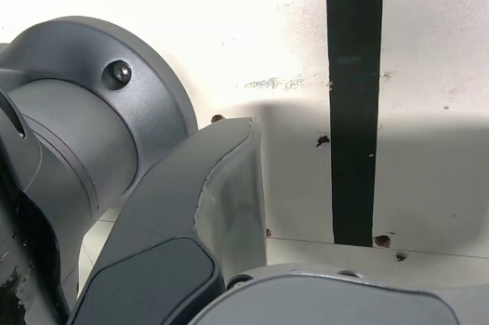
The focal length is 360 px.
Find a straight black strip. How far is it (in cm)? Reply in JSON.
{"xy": [355, 89], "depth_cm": 15.1}
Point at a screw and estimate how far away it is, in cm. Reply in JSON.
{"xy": [122, 71], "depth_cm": 15.8}
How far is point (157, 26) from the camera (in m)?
0.158
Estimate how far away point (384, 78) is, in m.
0.146
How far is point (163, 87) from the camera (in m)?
0.162
